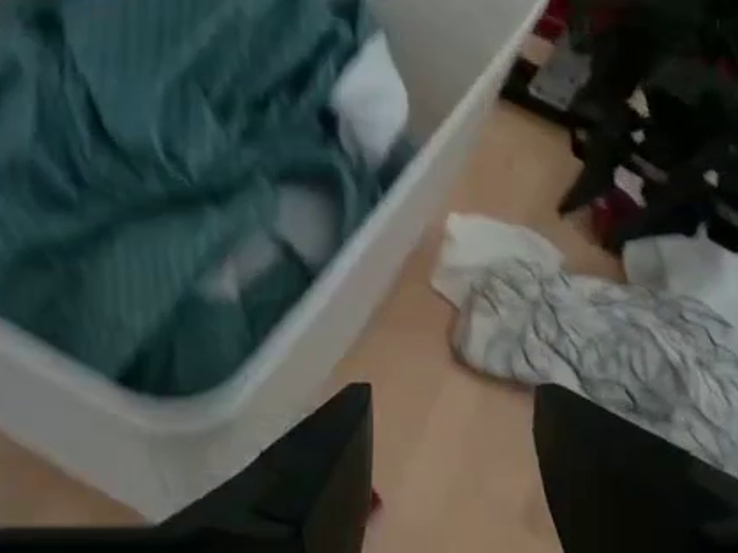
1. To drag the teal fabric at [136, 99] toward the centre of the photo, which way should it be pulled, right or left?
right
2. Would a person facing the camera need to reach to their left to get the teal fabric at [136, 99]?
no
